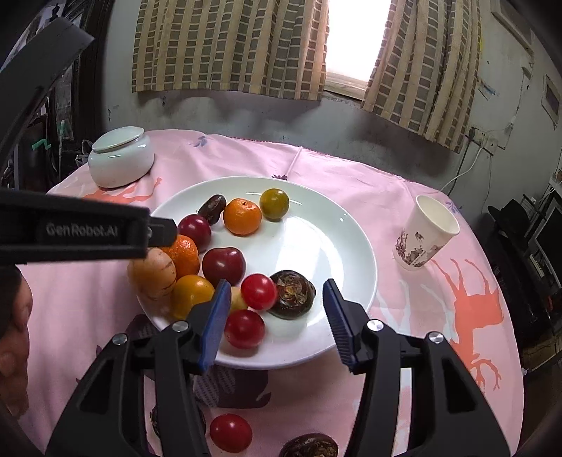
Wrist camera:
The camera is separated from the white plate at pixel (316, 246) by 26 centimeters.
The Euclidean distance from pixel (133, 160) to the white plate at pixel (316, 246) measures 33 centimeters.
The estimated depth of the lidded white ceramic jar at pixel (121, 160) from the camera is 28 centimeters.
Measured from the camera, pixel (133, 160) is 30 centimeters away.
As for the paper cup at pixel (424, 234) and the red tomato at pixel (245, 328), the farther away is the paper cup.
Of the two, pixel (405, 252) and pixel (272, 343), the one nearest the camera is pixel (272, 343).
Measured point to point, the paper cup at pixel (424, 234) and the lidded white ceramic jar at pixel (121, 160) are 45 centimeters apart.
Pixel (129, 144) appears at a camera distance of 28 centimeters.
